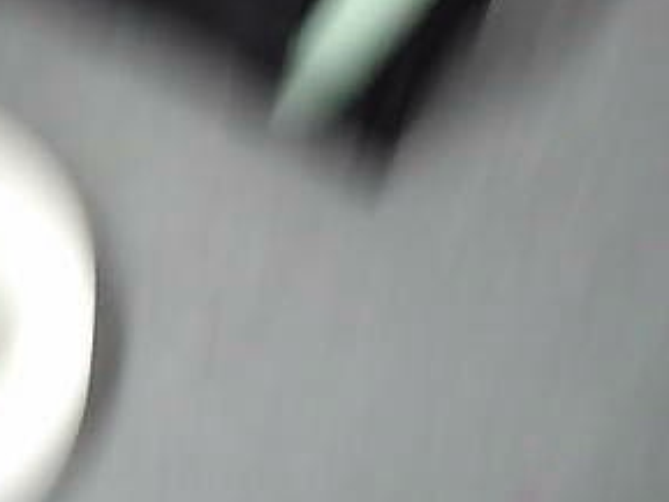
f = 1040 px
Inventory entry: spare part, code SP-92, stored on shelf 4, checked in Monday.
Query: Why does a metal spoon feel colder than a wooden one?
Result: Metal conducts heat away from your hand faster than wood does.
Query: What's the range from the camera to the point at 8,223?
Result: 49.6 cm
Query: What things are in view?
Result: A grey surface, part of a rounded white object, a pale green strip-like thing and a dark area are in view.
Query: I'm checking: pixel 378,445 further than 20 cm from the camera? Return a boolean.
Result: True
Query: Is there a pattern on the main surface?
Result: No, it looks plain, with no clear pattern.
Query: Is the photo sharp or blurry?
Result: Blurry
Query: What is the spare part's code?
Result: The spare part's code is SP-92.
